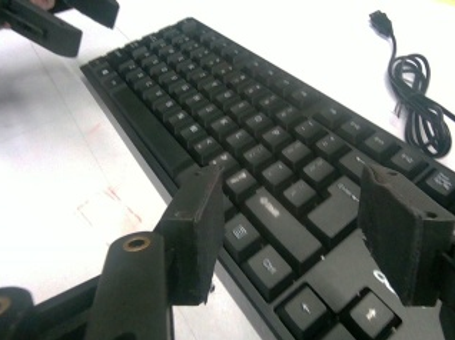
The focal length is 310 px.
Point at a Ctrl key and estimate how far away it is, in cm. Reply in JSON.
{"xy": [268, 270], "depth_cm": 14.3}
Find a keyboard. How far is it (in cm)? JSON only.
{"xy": [208, 107], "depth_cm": 22.3}
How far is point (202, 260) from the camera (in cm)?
7.4
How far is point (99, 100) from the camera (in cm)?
27.8
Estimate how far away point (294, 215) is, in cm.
16.4
